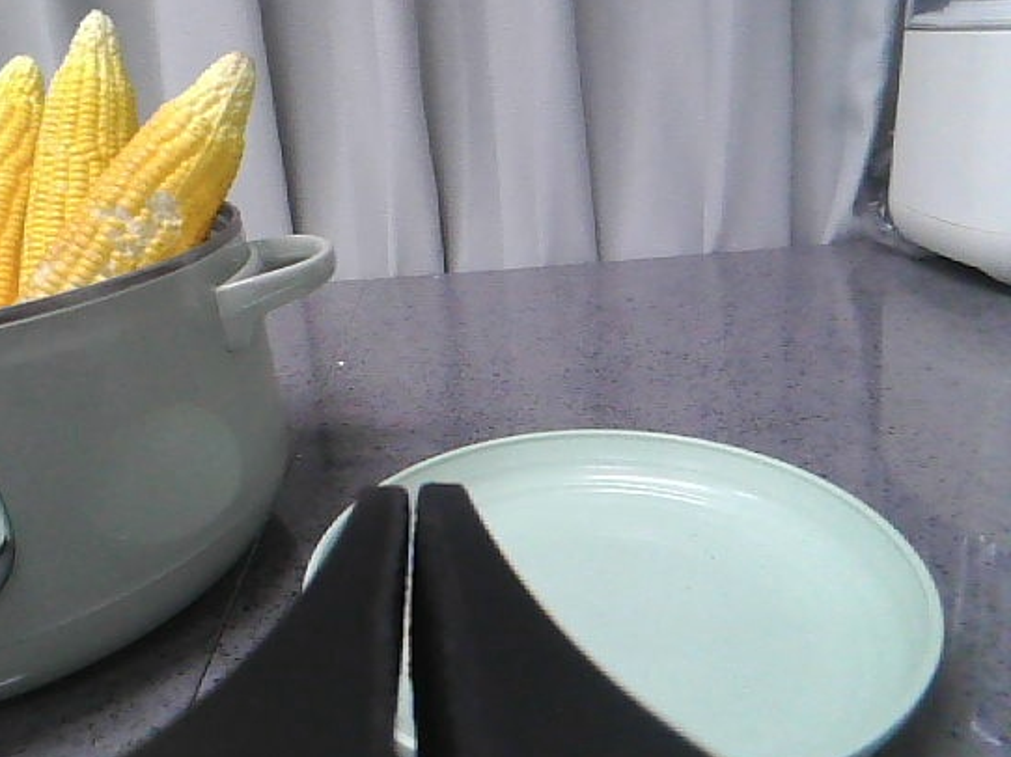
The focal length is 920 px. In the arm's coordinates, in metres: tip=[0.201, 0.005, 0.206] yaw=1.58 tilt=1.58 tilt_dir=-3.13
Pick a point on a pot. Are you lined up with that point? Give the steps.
Pot: pixel (47, 470)
Where the gripper would land if lowered vertically: below the image
Gap right in the image ≈ -0.110 m
Gap up in the image ≈ 0.142 m
Image right, in the arm's axes = (cos(yaw), sin(yaw)) = (cos(1.58), sin(1.58)) = (-0.009, 1.000)
Image up, in the arm's axes = (-sin(yaw), cos(yaw)) = (-1.000, -0.009)
Move = gap right * image right + gap up * image up = -0.110 * (-0.009, 1.000) + 0.142 * (-1.000, -0.009) = (-0.141, -0.111) m
Target = tip + move = (0.201, 0.005) + (-0.141, -0.111) = (0.060, -0.106) m
Distance to move = sqrt((-0.141)^2 + (-0.111)^2) = 0.179 m
Lined up (within 0.02 m)? 0.179 >= 0.02, so no
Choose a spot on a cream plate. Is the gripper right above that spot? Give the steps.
Cream plate: pixel (747, 597)
Where the gripper would land if lowered vertically: below the image
Gap right in the image ≈ 0.108 m
Gap up in the image ≈ 0.159 m
Image right, in the arm's axes = (cos(yaw), sin(yaw)) = (cos(1.58), sin(1.58)) = (-0.009, 1.000)
Image up, in the arm's axes = (-sin(yaw), cos(yaw)) = (-1.000, -0.009)
Move = gap right * image right + gap up * image up = 0.108 * (-0.009, 1.000) + 0.159 * (-1.000, -0.009) = (-0.160, 0.107) m
Target = tip + move = (0.201, 0.005) + (-0.160, 0.107) = (0.041, 0.112) m
Distance to move = sqrt((-0.160)^2 + 0.107^2) = 0.192 m
Lined up (within 0.02 m)? 0.192 >= 0.02, so no
